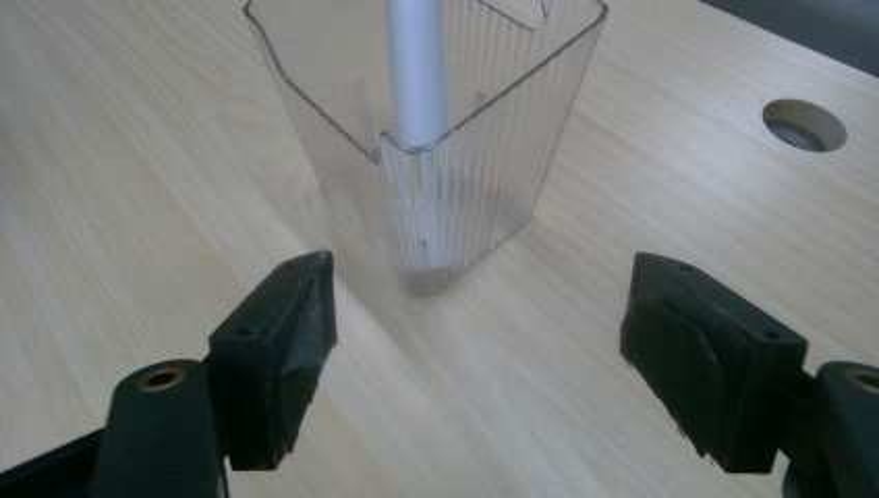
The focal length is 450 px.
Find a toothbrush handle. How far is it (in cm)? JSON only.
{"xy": [417, 67], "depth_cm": 18.9}
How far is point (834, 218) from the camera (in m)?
0.252
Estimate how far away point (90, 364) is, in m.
0.207
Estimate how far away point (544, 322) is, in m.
0.219
